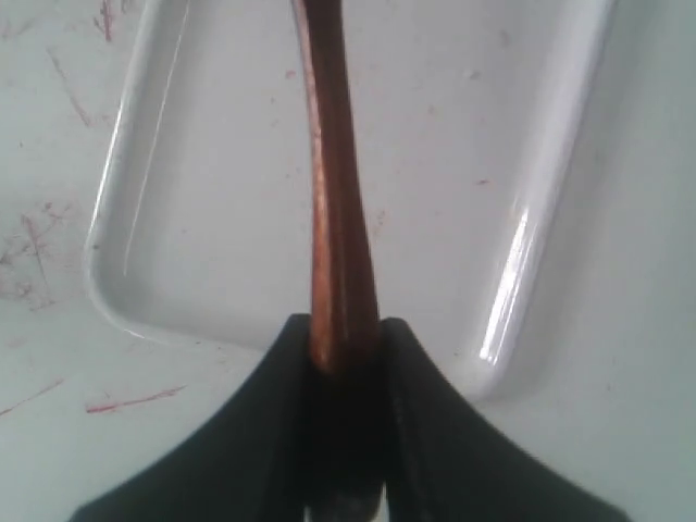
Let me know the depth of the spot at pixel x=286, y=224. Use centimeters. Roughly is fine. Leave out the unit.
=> 25
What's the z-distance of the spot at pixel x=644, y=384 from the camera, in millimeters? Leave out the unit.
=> 259
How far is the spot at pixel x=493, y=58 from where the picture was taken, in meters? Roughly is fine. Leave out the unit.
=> 0.25
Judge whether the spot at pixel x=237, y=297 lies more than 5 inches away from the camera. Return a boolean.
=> True
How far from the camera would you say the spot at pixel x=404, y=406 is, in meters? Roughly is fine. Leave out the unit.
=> 0.08
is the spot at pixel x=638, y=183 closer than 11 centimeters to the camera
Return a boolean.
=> False
